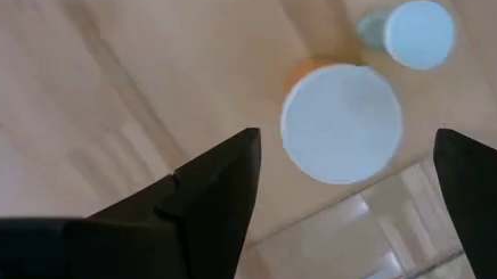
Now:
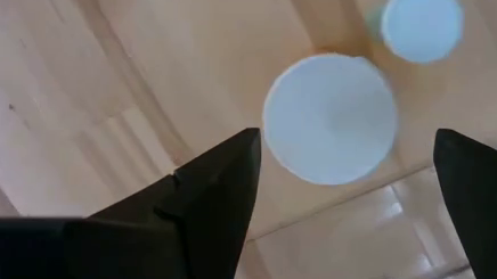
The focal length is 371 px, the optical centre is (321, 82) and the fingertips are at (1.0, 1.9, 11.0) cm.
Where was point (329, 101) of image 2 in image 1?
[343, 109]
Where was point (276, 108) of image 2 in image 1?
[295, 117]
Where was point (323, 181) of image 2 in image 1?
[332, 181]
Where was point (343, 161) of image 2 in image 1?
[355, 162]
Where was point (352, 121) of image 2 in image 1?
[363, 125]
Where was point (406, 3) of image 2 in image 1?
[406, 17]
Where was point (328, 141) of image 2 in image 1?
[342, 145]
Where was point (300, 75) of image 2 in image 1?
[316, 85]
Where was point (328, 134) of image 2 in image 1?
[342, 138]
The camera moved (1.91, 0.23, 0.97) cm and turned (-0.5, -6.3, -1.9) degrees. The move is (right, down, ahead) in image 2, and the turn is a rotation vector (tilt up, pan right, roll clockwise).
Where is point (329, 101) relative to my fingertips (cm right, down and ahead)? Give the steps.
Match in image 1: (343, 109)
Lens distortion: small
With the camera's turn undone = (343, 109) rotated by (0.5, 6.3, 1.9) degrees = (383, 107)
Disparity in x = 383 − 329 = 54 px
Pixels from centre = 383 − 321 = 62 px
Depth = (focal length × move right − pixels from centre × move ahead) / disparity = (371 × 1.91 − 62 × 0.97) / 54 = (708.61 − 60.14) / 54 = 648.47 / 54 = 12.0 cm
Right of the camera = (x − centre x) × depth / focal length = (329 − 321) × 12.0 / 371 = 0.3 cm
Down from the camera = (y − centre y) × depth / focal length = (101 − 82) × 12.0 / 371 = 0.6 cm
Offset = (right, down, depth) − fingertips = (0.3, 0.6, 12.0) − (1.0, 1.9, 11.0) = (-0.7, -1.3, 1.0) cm
Would the fingertips close on that exact spot? maybe
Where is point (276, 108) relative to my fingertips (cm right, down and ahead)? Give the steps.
Match in image 1: (295, 117)
Lens distortion: small
With the camera's turn undone = (295, 117) rotated by (0.5, 6.3, 1.9) degrees = (335, 113)
Disparity in x = 335 − 276 = 59 px
Pixels from centre = 335 − 321 = 14 px
Depth = (focal length × move right − pixels from centre × move ahead) / disparity = (371 × 1.91 − 14 × 0.97) / 59 = (708.61 − 13.58) / 59 = 695.03 / 59 = 11.8 cm
Right of the camera = (x − centre x) × depth / focal length = (276 − 321) × 11.8 / 371 = -1.4 cm
Down from the camera = (y − centre y) × depth / focal length = (108 − 82) × 11.8 / 371 = 0.8 cm
Offset = (right, down, depth) − fingertips = (-1.4, 0.8, 11.8) − (1.0, 1.9, 11.0) = (-2.4, -1.1, 0.8) cm
Would the fingertips close on that exact spot? maybe
